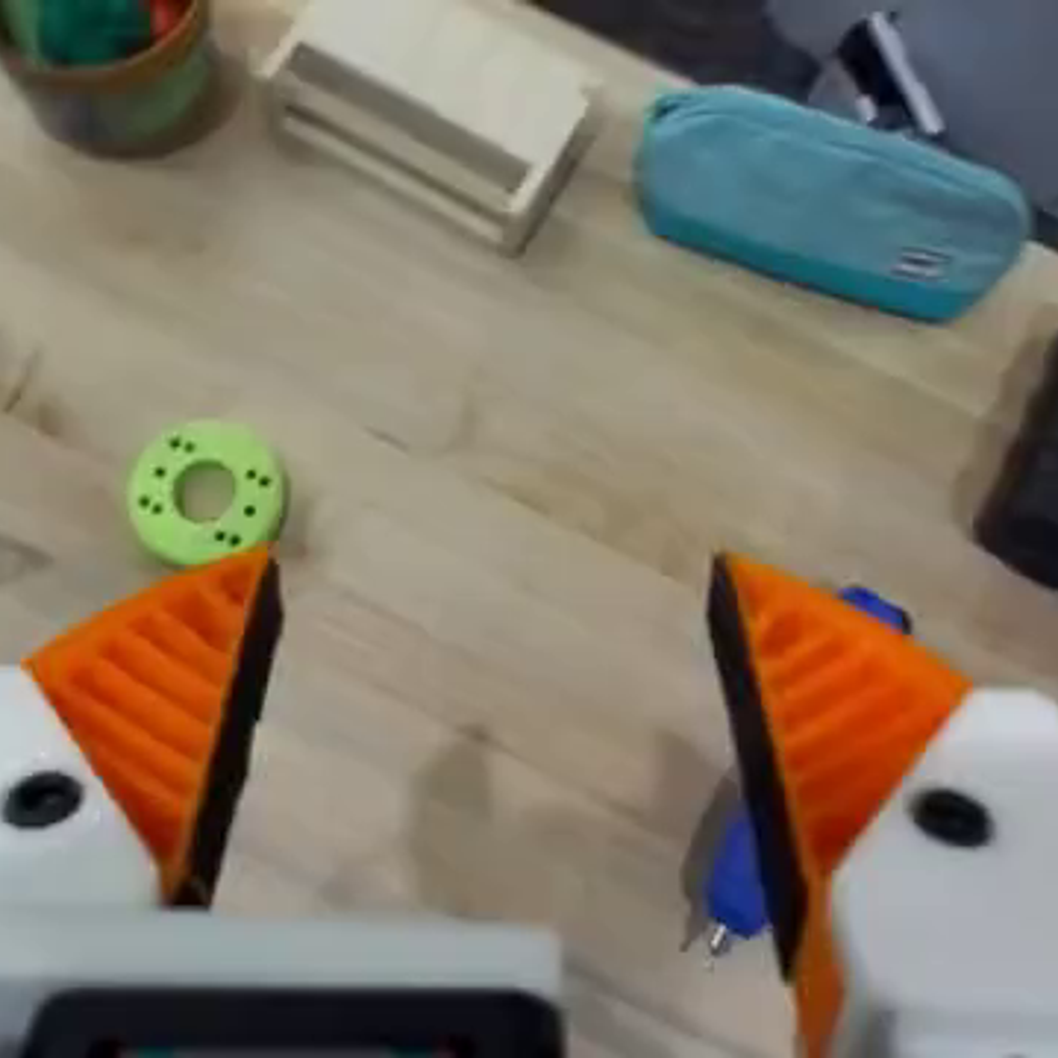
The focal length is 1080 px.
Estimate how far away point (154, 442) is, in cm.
64.6
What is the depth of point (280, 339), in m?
0.67
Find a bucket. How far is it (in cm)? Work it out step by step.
Pixel: (119, 107)
Endpoints: (10, 77), (213, 77)
Size in the image = 213 - 10 = 203 px
Physical size ~ 11.7 cm
Distance from the camera = focal length * physical size / size in the image = 1080 * 11.7 / 203 = 62.2 cm
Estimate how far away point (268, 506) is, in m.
0.62
